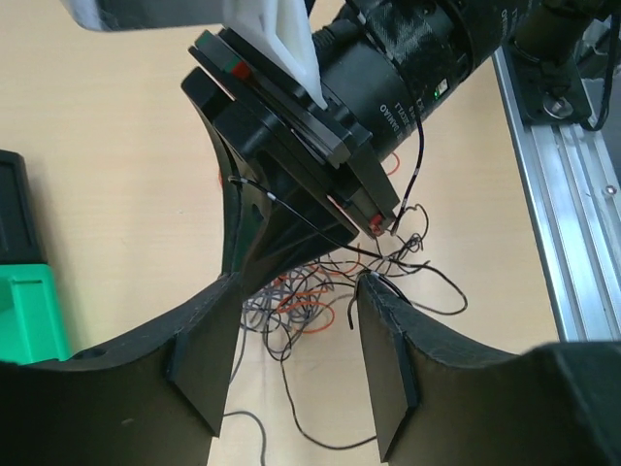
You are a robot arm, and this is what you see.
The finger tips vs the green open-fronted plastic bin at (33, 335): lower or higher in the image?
higher
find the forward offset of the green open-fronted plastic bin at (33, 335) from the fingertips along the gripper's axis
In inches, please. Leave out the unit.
1.6
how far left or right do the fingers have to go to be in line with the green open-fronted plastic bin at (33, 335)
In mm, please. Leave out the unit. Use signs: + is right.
-203
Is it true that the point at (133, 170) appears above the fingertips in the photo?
yes
